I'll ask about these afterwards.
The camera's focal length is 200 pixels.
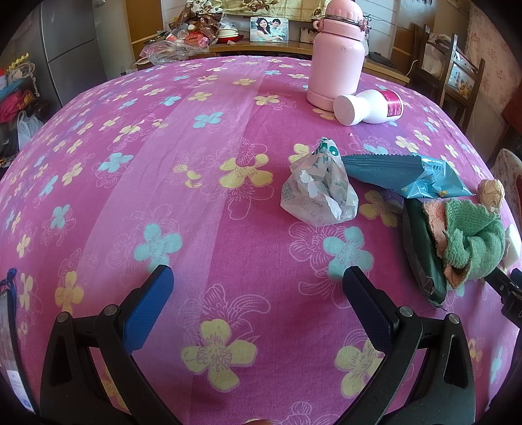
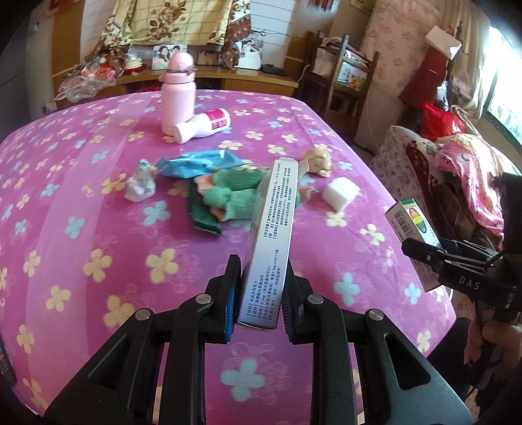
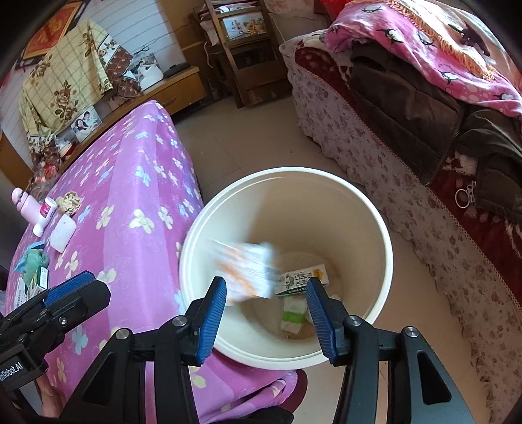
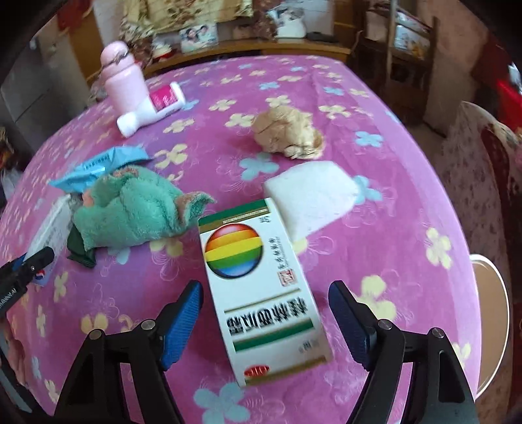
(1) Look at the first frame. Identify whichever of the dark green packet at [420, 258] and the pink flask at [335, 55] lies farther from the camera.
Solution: Given the dark green packet at [420, 258] and the pink flask at [335, 55], the farther one from the lens is the pink flask.
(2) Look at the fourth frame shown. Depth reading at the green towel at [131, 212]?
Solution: The z-distance from the camera to the green towel at [131, 212] is 114 mm.
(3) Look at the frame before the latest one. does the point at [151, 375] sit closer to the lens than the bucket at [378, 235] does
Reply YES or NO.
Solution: YES.
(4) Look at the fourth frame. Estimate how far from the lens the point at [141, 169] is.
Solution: Along the camera's viewing axis, the point at [141, 169] is 121 mm out.
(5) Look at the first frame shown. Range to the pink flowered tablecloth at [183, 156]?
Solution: The distance between the lens and the pink flowered tablecloth at [183, 156] is 176 mm.
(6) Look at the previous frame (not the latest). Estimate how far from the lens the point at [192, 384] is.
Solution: The depth of the point at [192, 384] is 126 mm.
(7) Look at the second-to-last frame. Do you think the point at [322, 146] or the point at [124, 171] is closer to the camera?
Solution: When the point at [322, 146] and the point at [124, 171] are compared by distance to the camera, the closer is the point at [124, 171].
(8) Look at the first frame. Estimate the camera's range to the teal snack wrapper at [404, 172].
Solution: As far as I can tell, the teal snack wrapper at [404, 172] is 91 mm from the camera.
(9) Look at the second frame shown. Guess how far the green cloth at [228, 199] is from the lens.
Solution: Looking through the camera, the green cloth at [228, 199] is about 222 mm away.
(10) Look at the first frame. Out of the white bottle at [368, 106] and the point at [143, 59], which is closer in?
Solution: Checking the white bottle at [368, 106] against the point at [143, 59], the one with less depth is the white bottle at [368, 106].
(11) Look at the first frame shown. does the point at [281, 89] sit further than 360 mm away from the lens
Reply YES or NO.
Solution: NO.
